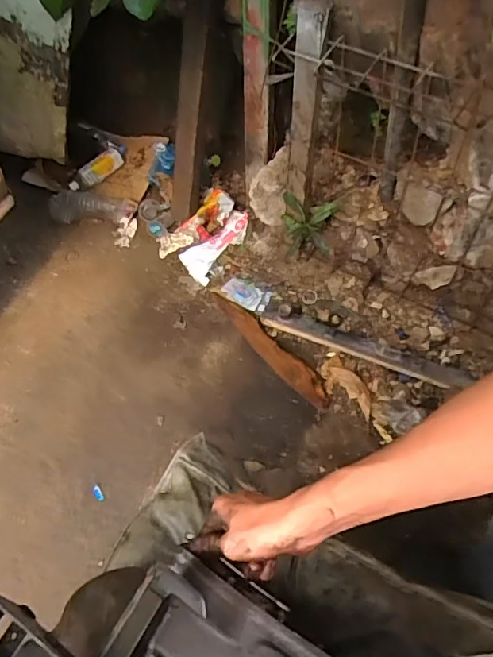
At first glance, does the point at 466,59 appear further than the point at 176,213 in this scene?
No

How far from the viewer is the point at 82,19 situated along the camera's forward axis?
4.331 ft

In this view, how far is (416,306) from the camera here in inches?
51.97

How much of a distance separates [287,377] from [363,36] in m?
0.782

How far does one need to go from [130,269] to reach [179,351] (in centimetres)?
32.3

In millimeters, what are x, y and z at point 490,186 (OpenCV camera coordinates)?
(475, -279, 1000)

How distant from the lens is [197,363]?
4.467ft

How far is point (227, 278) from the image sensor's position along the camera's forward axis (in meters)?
1.472

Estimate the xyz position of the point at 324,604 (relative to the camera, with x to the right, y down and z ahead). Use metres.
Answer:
(0.089, 0.319, 0.624)

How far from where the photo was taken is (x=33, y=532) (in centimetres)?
115.3

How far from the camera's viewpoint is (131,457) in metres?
1.253

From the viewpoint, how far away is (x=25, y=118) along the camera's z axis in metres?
1.544

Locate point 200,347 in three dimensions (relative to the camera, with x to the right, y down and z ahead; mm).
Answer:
(-126, 50, 1381)

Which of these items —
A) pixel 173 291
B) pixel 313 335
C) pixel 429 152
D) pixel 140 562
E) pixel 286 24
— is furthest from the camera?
pixel 173 291

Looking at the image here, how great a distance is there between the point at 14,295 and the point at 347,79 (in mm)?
1095

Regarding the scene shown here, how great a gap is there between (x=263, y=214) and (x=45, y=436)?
841 millimetres

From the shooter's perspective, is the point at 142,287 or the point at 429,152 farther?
the point at 142,287

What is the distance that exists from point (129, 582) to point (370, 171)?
1.053 m

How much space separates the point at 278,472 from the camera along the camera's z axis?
121.6 centimetres

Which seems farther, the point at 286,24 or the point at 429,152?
the point at 429,152

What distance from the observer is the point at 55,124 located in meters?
1.538

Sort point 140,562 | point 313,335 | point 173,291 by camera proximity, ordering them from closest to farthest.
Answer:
point 140,562
point 313,335
point 173,291

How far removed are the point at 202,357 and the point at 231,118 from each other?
0.761 m
